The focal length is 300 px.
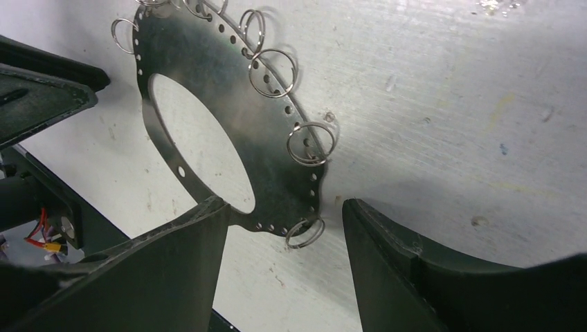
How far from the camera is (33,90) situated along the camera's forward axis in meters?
0.18

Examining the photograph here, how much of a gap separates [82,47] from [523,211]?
0.31 metres

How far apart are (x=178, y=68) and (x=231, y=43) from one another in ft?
0.16

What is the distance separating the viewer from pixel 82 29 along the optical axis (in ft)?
0.78

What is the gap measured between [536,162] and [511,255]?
3.9 cm

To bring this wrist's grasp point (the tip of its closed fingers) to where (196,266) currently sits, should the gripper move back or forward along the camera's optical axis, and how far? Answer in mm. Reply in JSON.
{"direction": "back", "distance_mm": 50}

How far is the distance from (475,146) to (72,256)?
508mm

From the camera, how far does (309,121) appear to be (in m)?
0.15

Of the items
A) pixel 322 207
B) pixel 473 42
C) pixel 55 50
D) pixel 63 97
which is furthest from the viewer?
pixel 55 50

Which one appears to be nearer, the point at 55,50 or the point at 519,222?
the point at 519,222

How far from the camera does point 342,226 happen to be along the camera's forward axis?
0.16 metres

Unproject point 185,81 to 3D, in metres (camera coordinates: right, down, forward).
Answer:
(-0.068, -0.053, 0.191)

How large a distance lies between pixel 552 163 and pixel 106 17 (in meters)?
0.27

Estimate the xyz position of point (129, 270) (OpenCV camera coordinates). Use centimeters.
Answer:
(-3.3, 2.2, 6.1)

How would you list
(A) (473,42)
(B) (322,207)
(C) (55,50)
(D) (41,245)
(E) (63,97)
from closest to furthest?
(A) (473,42), (B) (322,207), (E) (63,97), (C) (55,50), (D) (41,245)

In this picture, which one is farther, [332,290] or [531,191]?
[332,290]

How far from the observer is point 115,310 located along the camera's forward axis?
0.06 m

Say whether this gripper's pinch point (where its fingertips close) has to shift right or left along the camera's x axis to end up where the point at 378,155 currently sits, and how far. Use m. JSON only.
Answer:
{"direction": "right", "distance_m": 0.043}

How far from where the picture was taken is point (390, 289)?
0.08 meters

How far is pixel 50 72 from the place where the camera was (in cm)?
21.6

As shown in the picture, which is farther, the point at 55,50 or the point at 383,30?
the point at 55,50

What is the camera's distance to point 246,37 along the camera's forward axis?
0.513 ft

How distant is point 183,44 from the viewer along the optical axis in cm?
18.2

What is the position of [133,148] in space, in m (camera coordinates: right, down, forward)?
(-0.131, -0.014, 0.248)

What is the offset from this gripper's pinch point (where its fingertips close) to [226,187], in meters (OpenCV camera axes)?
(-0.040, -0.003, 0.050)

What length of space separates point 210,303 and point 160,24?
0.550ft

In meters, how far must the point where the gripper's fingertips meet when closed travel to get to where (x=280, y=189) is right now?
0.03
